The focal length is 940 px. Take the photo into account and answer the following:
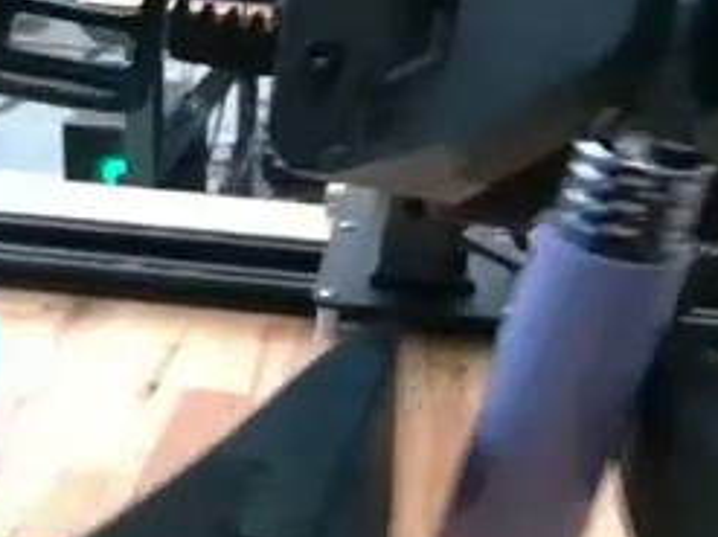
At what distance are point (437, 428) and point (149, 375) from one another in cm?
15.3

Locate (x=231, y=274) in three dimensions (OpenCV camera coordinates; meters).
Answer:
(-0.077, 0.003, 0.582)

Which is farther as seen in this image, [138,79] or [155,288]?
[155,288]

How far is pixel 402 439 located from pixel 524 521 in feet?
1.231

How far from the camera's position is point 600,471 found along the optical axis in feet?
0.313

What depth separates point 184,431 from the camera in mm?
466

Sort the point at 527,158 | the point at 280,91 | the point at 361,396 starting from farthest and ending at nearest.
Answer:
the point at 280,91
the point at 527,158
the point at 361,396

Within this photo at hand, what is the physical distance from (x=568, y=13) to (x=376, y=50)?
4.2 centimetres

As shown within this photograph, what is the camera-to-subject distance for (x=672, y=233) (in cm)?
8.8

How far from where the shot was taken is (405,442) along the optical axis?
464 mm

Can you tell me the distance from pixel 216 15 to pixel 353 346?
74 millimetres

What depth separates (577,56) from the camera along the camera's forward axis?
87 mm

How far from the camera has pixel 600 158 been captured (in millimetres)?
89

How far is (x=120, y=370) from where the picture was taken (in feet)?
1.680

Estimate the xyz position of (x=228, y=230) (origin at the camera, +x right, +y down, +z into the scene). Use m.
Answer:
(-0.088, -0.027, 0.651)

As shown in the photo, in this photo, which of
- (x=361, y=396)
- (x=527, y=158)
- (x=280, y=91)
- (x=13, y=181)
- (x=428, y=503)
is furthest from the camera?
(x=13, y=181)

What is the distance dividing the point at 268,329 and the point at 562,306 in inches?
18.73

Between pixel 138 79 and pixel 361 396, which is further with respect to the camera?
pixel 138 79

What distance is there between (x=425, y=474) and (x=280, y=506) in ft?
1.279

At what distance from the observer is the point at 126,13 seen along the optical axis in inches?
5.91

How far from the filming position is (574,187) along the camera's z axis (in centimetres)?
9.0

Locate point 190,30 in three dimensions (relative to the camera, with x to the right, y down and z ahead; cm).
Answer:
(-2.7, -3.8, 15.0)

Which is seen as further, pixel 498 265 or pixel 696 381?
pixel 498 265
